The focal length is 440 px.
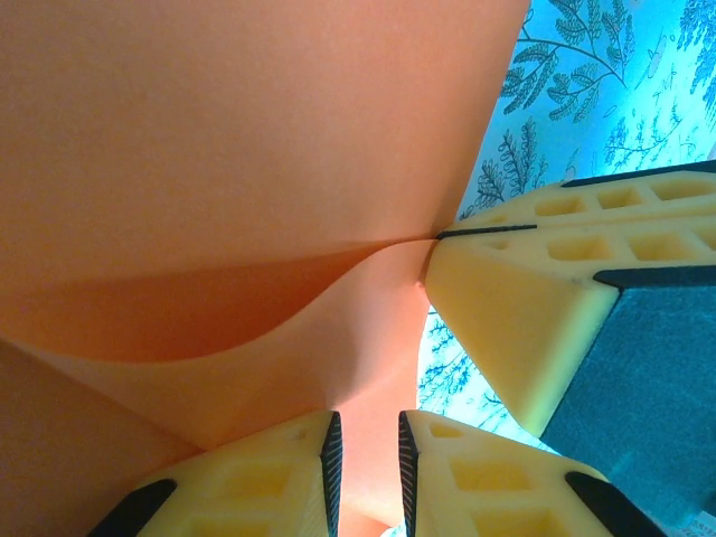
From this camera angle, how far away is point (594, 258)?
0.261 feet

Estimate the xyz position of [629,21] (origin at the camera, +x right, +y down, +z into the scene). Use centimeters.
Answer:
(8.3, -7.7, 13.4)

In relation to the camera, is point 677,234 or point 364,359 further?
point 364,359

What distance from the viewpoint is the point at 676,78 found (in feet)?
0.639

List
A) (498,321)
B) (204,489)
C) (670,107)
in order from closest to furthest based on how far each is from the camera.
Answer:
(204,489), (498,321), (670,107)

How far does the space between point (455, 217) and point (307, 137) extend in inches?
2.02

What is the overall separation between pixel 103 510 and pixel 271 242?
4.6 centimetres

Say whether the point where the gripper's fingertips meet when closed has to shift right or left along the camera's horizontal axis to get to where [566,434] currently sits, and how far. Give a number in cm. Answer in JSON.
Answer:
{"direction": "right", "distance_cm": 3.6}

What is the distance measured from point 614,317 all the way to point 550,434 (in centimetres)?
2.8

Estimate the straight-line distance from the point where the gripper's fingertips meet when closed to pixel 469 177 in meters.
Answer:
0.061

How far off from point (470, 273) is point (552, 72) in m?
0.063

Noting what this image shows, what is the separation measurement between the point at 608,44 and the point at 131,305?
0.146m

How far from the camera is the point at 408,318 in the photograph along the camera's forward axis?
0.340 feet

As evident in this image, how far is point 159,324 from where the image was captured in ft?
0.188

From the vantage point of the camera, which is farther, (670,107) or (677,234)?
(670,107)

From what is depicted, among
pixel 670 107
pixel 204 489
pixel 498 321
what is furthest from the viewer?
pixel 670 107

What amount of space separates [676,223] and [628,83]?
102mm

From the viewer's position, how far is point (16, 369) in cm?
4.7

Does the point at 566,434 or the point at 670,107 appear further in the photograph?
the point at 670,107

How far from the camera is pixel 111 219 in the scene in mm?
48

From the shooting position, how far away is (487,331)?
0.085 meters

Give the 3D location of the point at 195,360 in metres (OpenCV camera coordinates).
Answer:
(-0.024, 0.013, 0.063)

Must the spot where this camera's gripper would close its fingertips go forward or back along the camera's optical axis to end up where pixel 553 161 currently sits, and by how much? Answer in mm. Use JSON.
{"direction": "forward", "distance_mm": 39}

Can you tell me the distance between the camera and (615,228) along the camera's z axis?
3.22 inches

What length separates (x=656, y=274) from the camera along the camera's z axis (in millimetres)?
65

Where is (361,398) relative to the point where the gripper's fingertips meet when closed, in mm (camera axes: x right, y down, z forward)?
(-2, -4, 10)

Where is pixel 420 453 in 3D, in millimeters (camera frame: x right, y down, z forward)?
(9, 30, 70)
